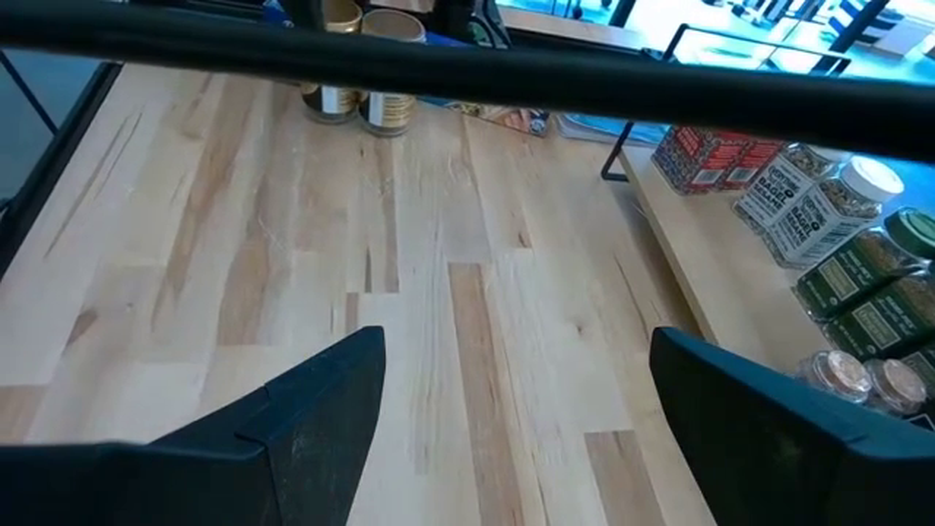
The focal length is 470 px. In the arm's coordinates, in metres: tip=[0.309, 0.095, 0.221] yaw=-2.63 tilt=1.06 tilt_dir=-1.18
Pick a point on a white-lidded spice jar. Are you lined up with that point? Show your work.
White-lidded spice jar: at (387, 108)
Spot straight below the gripper: below the image
Gap right in the image ≈ -0.063 m
Gap up in the image ≈ 0.377 m
Image right, in the arm's axes = (cos(yaw), sin(yaw)) = (cos(-2.63), sin(-2.63)) = (-0.872, -0.490)
Image up, in the arm's axes = (-sin(yaw), cos(yaw)) = (0.490, -0.872)
Move = gap right * image right + gap up * image up = -0.063 * (-0.872, -0.490) + 0.377 * (0.490, -0.872) = (0.240, -0.298) m
Target = tip + move = (0.309, 0.095) + (0.240, -0.298) = (0.549, -0.203) m
Length of the move = sqrt(0.240^2 + (-0.298)^2) = 0.383 m
Lined up (within 0.02 m)? 0.383 >= 0.02, so no
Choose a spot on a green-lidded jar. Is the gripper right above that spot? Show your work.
Green-lidded jar: at (887, 250)
Spot straight below the gripper: below the image
Gap right in the image ≈ 0.343 m
Gap up in the image ≈ 0.187 m
Image right, in the arm's axes = (cos(yaw), sin(yaw)) = (cos(-2.63), sin(-2.63)) = (-0.872, -0.490)
Image up, in the arm's axes = (-sin(yaw), cos(yaw)) = (0.490, -0.872)
Move = gap right * image right + gap up * image up = 0.343 * (-0.872, -0.490) + 0.187 * (0.490, -0.872) = (-0.207, -0.331) m
Target = tip + move = (0.309, 0.095) + (-0.207, -0.331) = (0.102, -0.236) m
Length of the move = sqrt((-0.207)^2 + (-0.331)^2) = 0.390 m
Lined up (within 0.02 m)? 0.390 >= 0.02, so no
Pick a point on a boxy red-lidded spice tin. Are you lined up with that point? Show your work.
Boxy red-lidded spice tin: at (696, 155)
Spot straight below the gripper: below the image
Gap right in the image ≈ 0.244 m
Gap up in the image ≈ 0.327 m
Image right, in the arm's axes = (cos(yaw), sin(yaw)) = (cos(-2.63), sin(-2.63)) = (-0.872, -0.490)
Image up, in the arm's axes = (-sin(yaw), cos(yaw)) = (0.490, -0.872)
Move = gap right * image right + gap up * image up = 0.244 * (-0.872, -0.490) + 0.327 * (0.490, -0.872) = (-0.053, -0.405) m
Target = tip + move = (0.309, 0.095) + (-0.053, -0.405) = (0.256, -0.310) m
Length of the move = sqrt((-0.053)^2 + (-0.405)^2) = 0.408 m
Lined up (within 0.02 m)? 0.408 >= 0.02, so no
